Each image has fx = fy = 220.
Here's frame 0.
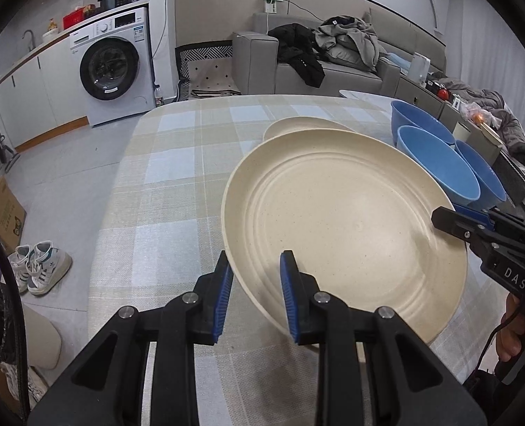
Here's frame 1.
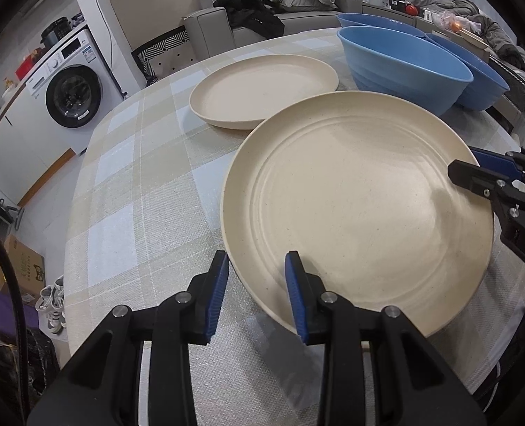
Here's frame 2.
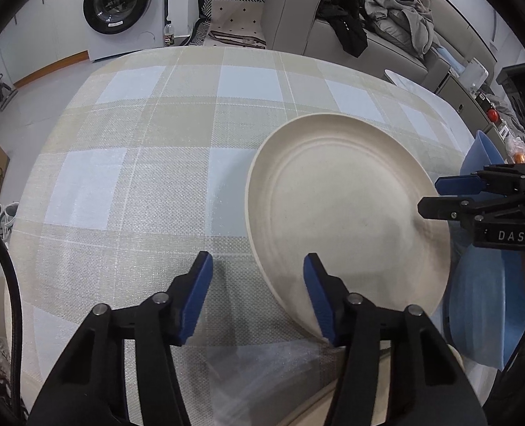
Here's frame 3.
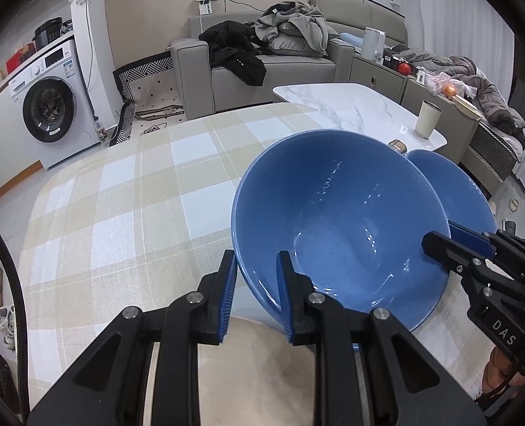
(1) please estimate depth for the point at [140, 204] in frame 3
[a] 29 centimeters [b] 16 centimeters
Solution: a
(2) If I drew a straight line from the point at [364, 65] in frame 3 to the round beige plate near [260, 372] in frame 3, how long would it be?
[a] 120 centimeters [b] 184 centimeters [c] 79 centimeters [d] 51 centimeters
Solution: b
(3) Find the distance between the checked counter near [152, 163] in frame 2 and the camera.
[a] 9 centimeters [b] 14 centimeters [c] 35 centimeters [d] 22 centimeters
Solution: b
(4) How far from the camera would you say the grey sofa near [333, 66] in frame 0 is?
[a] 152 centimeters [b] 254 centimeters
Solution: a
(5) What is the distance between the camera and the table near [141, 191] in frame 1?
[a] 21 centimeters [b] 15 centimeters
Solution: a
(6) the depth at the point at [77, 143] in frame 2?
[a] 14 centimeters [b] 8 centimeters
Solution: a
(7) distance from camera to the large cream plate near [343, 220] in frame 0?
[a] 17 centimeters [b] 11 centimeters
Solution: a
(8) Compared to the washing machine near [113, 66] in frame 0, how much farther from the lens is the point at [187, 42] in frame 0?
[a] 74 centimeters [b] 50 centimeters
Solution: b
